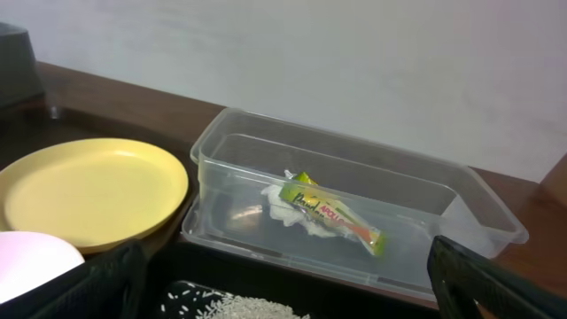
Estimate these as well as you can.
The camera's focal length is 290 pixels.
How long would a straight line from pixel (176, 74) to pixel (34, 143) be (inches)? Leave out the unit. 11.5
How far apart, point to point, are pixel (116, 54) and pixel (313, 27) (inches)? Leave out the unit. 16.1
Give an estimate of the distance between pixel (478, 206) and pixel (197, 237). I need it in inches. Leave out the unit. 12.6
